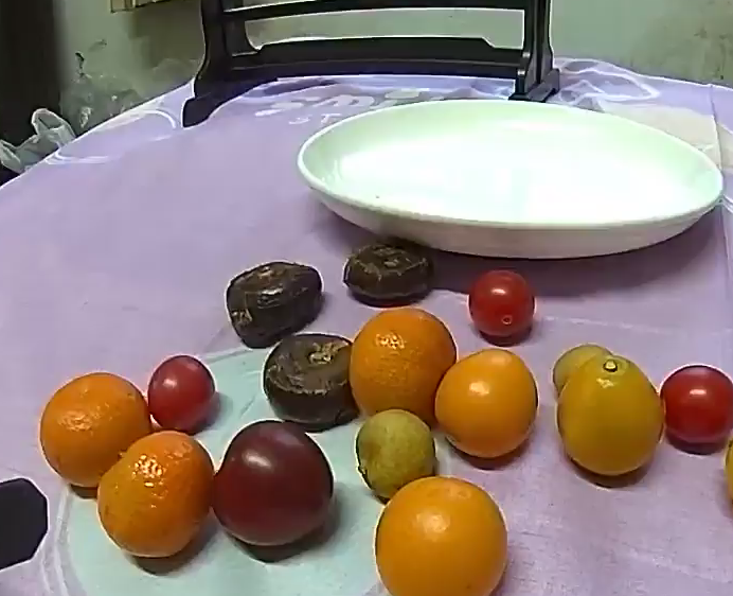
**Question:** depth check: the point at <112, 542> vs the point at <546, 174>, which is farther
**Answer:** the point at <546, 174>

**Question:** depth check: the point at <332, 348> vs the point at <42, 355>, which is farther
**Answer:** the point at <42, 355>

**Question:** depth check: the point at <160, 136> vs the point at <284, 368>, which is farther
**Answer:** the point at <160, 136>

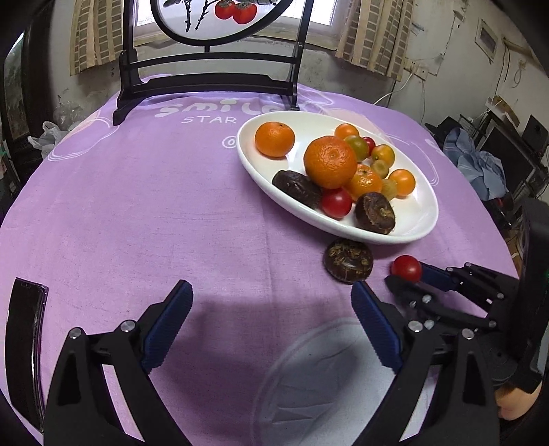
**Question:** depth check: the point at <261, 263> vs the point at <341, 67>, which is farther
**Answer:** the point at <341, 67>

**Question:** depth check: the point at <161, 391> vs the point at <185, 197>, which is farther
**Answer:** the point at <185, 197>

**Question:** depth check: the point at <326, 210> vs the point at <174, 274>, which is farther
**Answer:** the point at <326, 210>

